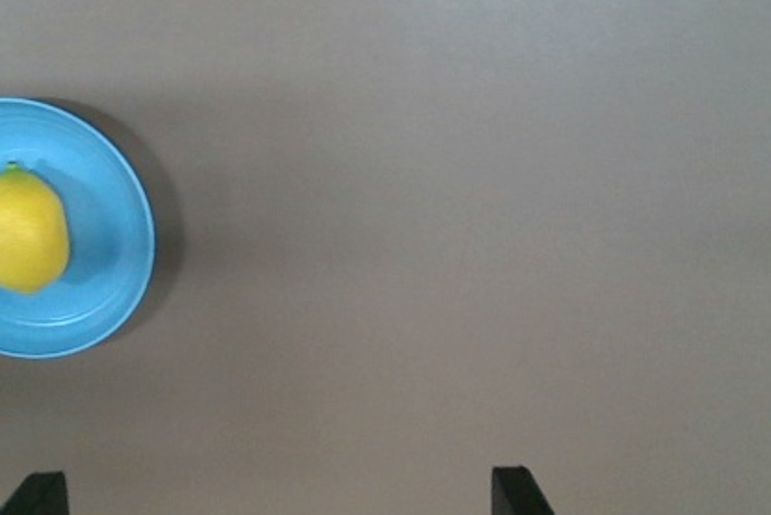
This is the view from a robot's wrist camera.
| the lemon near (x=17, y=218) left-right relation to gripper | Left |
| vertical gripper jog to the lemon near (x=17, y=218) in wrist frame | Up: 0.8 inches |
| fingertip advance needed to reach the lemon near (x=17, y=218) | 12.8 inches |
